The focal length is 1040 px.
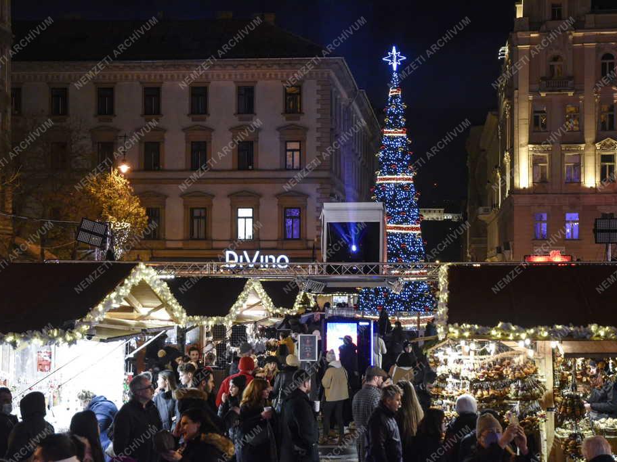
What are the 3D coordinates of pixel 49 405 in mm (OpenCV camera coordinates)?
(-3592, 2419, 14374)

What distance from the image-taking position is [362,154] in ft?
248

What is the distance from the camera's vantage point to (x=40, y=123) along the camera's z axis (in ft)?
174

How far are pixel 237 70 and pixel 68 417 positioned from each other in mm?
40880

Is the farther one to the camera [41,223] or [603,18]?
[603,18]

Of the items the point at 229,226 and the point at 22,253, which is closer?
the point at 22,253

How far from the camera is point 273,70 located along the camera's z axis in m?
53.4

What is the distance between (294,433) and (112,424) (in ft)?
7.85

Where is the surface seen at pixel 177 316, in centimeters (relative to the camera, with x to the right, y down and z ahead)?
(-221, 145, 1750)

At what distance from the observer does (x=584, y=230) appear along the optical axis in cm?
5410

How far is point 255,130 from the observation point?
53905mm

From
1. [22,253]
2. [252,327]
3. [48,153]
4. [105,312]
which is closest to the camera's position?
[105,312]

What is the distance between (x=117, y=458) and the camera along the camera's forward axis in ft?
28.7

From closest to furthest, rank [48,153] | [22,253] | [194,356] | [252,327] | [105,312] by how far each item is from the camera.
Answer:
[105,312] < [194,356] < [252,327] < [22,253] < [48,153]

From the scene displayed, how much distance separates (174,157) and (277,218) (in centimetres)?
638

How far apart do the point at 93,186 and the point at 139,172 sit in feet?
34.8

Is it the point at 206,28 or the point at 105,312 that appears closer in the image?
the point at 105,312

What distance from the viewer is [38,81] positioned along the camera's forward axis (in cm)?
5421

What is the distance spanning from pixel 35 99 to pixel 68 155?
378 cm

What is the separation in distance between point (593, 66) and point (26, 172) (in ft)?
96.1

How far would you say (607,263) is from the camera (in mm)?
16439

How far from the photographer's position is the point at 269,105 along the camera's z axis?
53.7 m

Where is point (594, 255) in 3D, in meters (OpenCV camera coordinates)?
(14.83, 1.27, 53.88)
